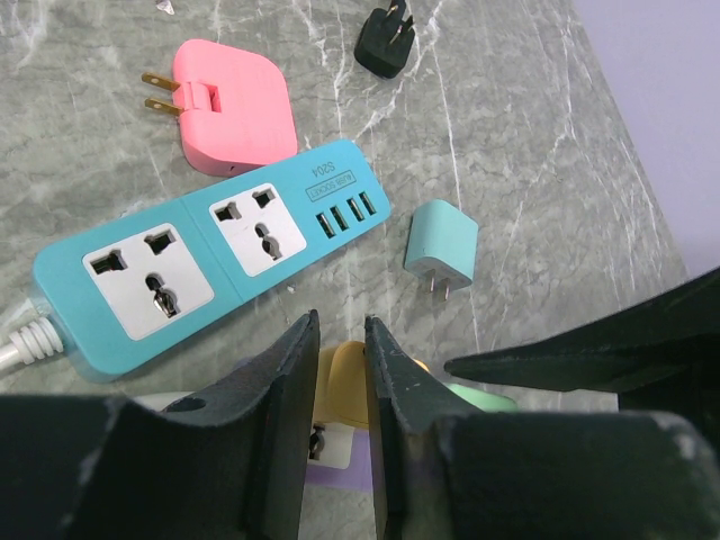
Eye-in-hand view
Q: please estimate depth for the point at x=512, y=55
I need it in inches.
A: Roughly 18 inches.
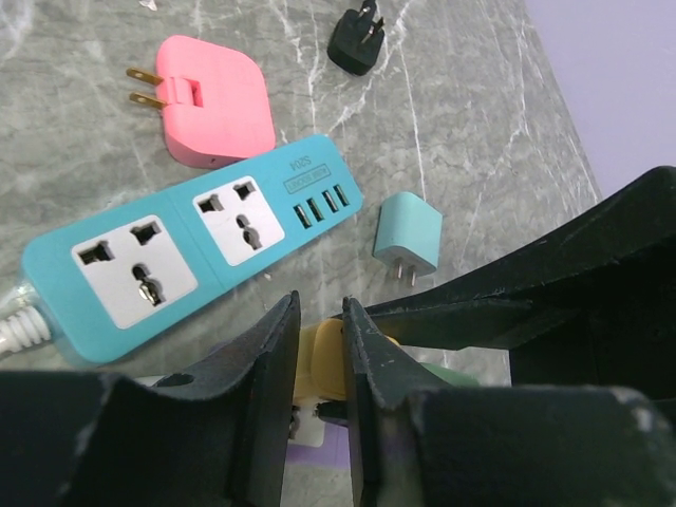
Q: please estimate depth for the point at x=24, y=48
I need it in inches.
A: Roughly 7 inches.
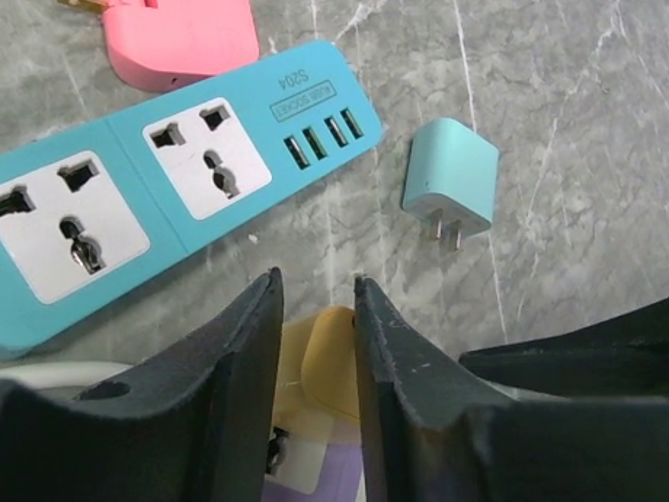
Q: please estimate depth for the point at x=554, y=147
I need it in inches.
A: Roughly 14 inches.
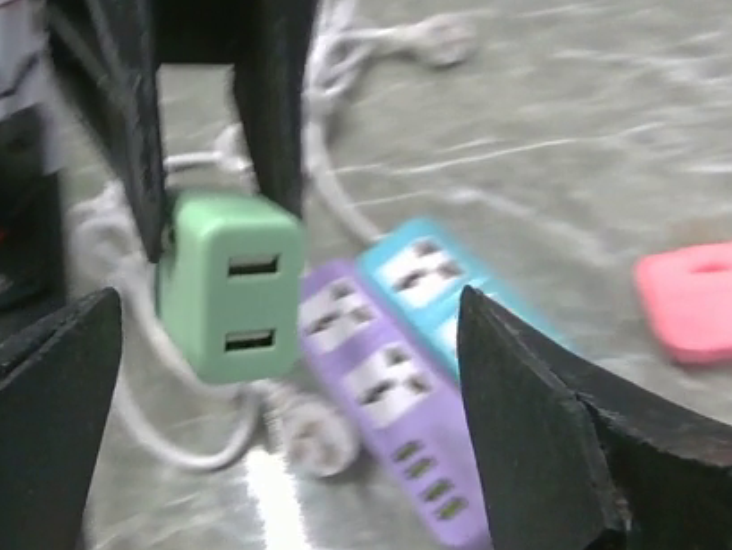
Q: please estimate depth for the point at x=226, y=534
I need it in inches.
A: Roughly 14 inches.
